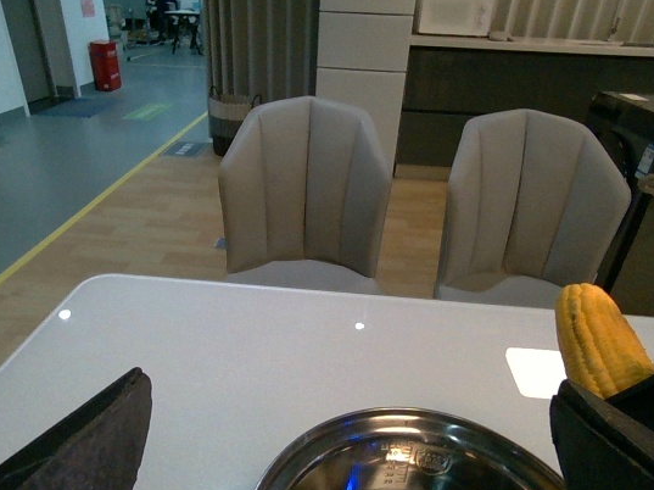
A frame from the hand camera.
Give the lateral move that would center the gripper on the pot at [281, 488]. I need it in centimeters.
left by 2.4 centimeters

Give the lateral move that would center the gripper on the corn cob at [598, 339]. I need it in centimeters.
right by 13.8 centimeters

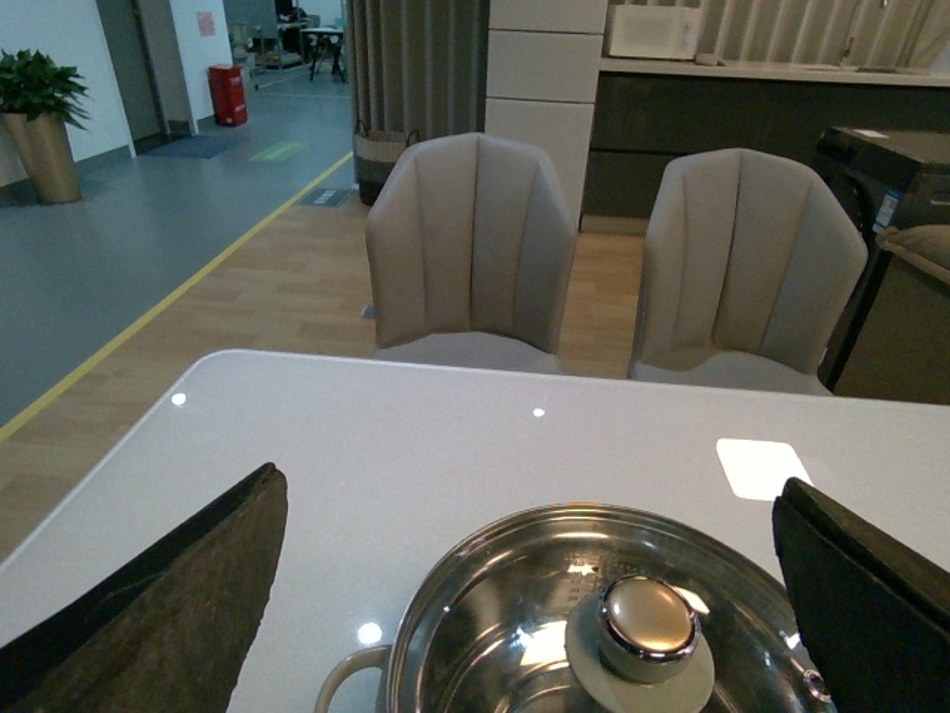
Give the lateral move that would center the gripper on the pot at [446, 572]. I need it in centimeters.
left by 2.5 centimeters

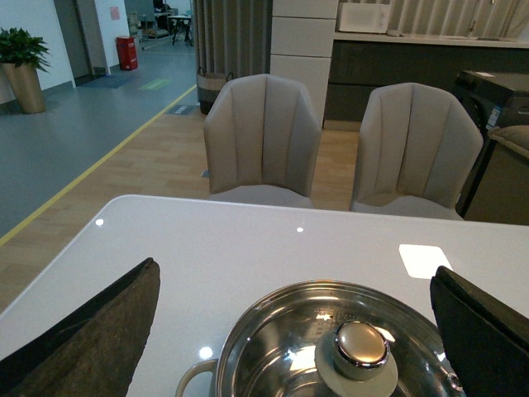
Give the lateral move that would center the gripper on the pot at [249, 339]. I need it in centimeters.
left by 2.4 centimeters

